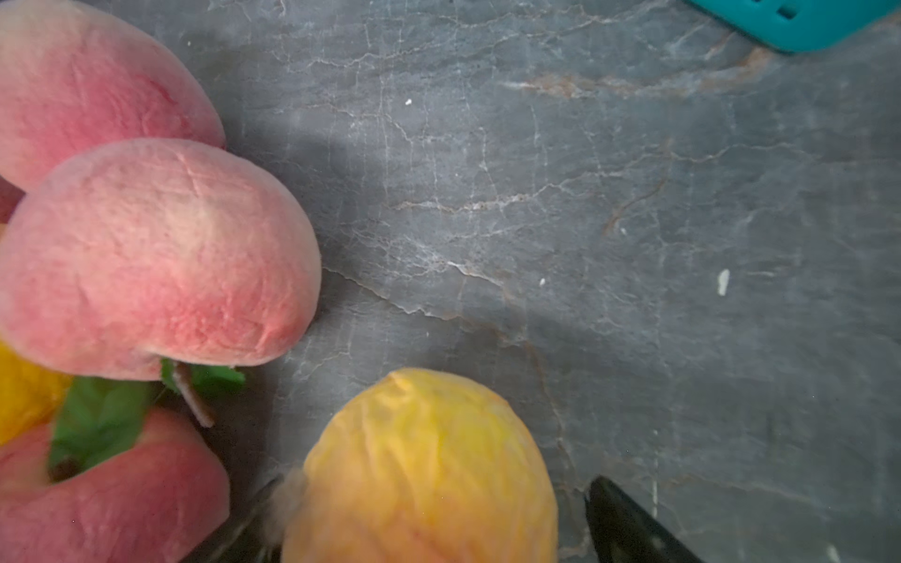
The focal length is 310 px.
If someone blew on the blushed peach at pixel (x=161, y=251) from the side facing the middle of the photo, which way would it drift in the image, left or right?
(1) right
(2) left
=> 2
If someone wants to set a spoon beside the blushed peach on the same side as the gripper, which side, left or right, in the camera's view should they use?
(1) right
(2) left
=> 1
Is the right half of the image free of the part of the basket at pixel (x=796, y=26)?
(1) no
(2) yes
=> 1
